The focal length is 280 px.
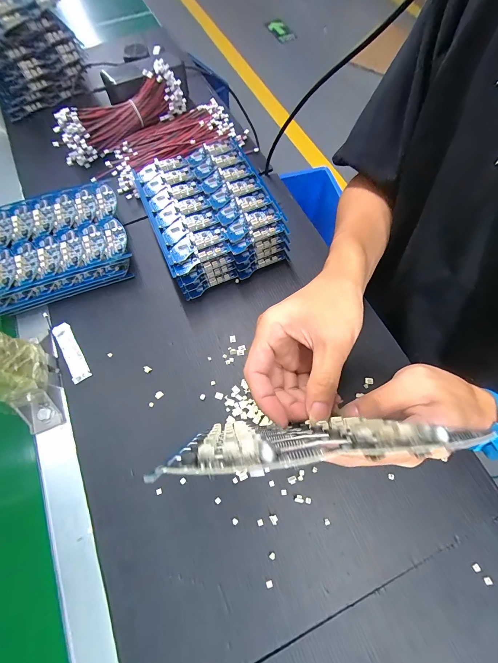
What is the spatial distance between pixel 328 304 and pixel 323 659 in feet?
0.945

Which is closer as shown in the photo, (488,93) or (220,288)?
(488,93)

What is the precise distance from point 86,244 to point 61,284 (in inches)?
2.24

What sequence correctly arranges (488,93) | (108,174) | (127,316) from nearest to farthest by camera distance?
(488,93), (127,316), (108,174)

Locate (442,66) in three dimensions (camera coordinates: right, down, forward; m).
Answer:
(0.143, -0.196, 0.207)

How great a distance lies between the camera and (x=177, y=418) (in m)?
0.301

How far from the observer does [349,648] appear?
230mm

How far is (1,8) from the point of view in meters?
0.374

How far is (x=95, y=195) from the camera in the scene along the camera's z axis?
0.367 meters

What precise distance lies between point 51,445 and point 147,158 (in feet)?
1.395

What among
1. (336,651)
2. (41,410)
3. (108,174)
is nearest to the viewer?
(336,651)

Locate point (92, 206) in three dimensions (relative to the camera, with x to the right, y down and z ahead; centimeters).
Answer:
(-20.4, -16.3, 36.5)

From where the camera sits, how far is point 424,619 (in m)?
0.231

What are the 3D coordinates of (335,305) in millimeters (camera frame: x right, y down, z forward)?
(62, -19, 201)

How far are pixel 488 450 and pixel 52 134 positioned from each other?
62.7cm

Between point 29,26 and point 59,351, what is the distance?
48.0 centimetres

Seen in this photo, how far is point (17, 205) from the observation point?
14.30 inches

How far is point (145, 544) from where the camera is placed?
0.839 ft

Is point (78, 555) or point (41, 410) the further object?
point (41, 410)

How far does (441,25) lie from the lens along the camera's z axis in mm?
200

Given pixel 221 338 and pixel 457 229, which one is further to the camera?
pixel 221 338

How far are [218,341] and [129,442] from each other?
143 millimetres

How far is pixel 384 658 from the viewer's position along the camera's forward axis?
0.226 meters
